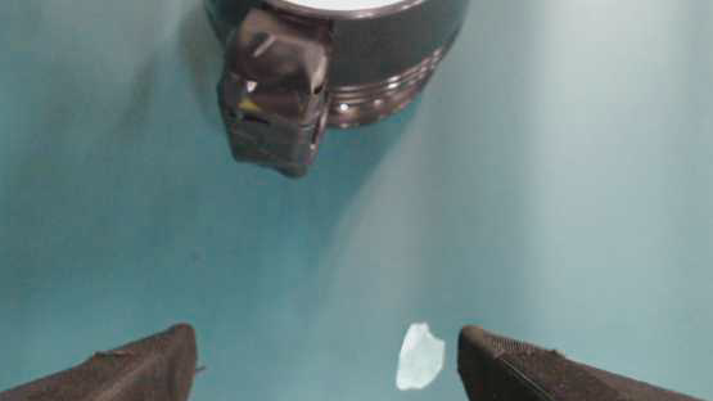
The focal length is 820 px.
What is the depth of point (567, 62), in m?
0.24
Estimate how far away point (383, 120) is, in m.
0.24
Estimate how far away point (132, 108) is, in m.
0.23
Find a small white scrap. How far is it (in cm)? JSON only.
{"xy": [420, 354], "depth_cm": 22.4}
